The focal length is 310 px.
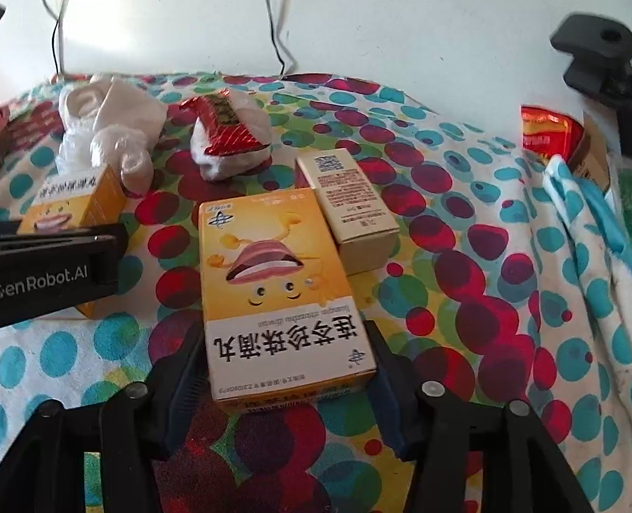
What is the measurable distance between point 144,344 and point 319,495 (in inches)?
3.74

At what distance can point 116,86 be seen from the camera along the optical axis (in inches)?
6.15

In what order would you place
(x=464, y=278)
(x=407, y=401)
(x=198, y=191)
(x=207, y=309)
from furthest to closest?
(x=198, y=191), (x=464, y=278), (x=207, y=309), (x=407, y=401)

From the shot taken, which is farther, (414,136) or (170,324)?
(414,136)

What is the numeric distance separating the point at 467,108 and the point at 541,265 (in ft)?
0.581

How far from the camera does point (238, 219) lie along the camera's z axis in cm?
12.4

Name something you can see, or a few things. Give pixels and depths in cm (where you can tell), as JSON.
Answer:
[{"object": "black clamp", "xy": [597, 50]}, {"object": "small beige box", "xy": [346, 204], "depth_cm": 13.5}]

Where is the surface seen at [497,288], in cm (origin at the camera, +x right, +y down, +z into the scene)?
(9.7, 1.7, 14.6)

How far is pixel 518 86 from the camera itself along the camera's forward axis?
21.8 centimetres

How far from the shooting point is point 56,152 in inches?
7.79

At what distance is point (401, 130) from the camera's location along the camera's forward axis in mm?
237

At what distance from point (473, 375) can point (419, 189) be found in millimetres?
119

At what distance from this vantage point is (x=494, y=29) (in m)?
0.187

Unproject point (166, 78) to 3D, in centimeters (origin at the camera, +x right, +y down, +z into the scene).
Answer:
(-16.8, -20.7, 29.0)

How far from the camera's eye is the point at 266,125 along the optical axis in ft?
0.596

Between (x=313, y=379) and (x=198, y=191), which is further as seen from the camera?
(x=198, y=191)

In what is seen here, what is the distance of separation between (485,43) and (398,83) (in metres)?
0.099

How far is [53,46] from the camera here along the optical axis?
28.0 centimetres
